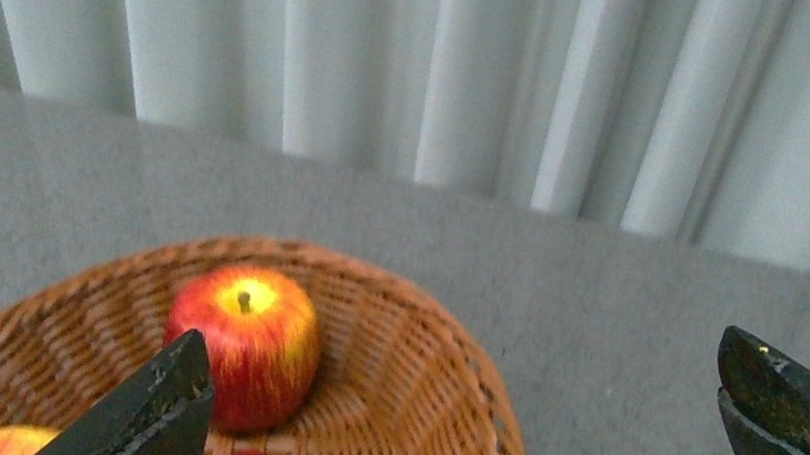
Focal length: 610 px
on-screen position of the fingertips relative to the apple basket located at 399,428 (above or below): above
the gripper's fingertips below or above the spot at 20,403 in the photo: above
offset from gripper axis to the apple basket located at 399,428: 1 cm to the left, 17 cm down
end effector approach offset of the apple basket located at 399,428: 12 cm
